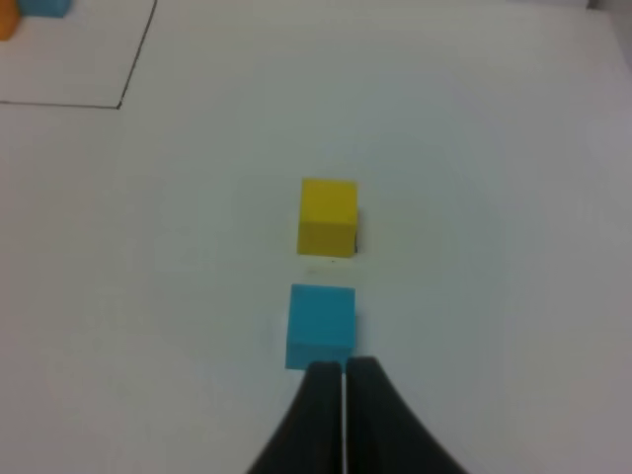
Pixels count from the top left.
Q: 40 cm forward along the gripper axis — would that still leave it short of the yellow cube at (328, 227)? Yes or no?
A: No
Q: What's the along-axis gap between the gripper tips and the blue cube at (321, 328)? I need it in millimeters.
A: The forward distance from the fingertips along the approach axis to the blue cube at (321, 328) is 207 mm.
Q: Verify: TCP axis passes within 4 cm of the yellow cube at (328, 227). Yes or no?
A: No
